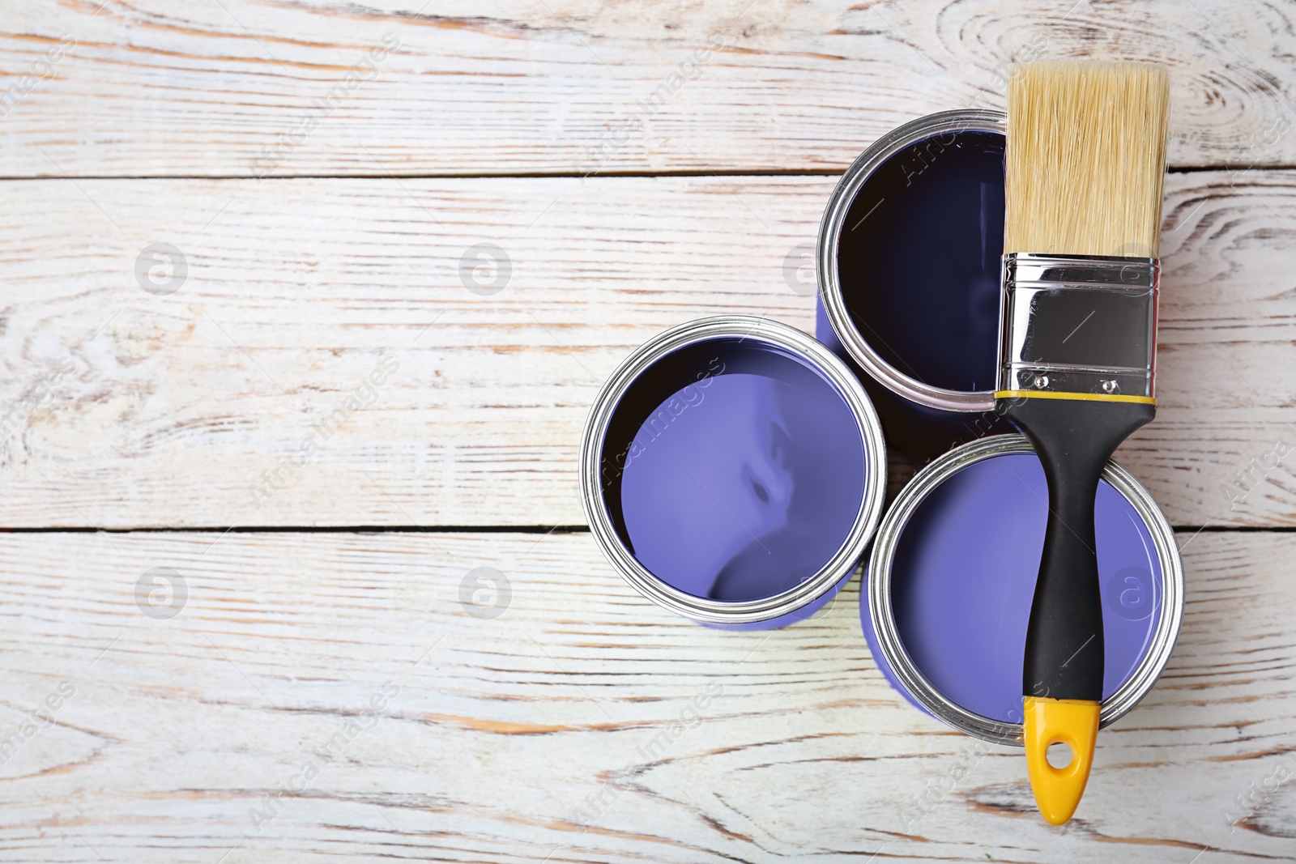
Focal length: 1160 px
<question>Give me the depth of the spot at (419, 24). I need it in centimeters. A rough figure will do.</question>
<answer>About 51 cm.</answer>
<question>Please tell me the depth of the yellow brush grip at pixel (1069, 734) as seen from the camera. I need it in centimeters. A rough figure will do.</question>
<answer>It's roughly 37 cm from the lens.</answer>
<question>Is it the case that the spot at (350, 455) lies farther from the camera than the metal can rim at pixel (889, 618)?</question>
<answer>yes</answer>
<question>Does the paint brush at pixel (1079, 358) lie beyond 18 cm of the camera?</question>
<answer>yes</answer>
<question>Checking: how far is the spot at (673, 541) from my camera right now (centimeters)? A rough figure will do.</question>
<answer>Depth: 43 cm.</answer>
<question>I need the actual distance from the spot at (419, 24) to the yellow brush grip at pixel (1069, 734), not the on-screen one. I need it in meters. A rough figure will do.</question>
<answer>I get 0.39 m.</answer>
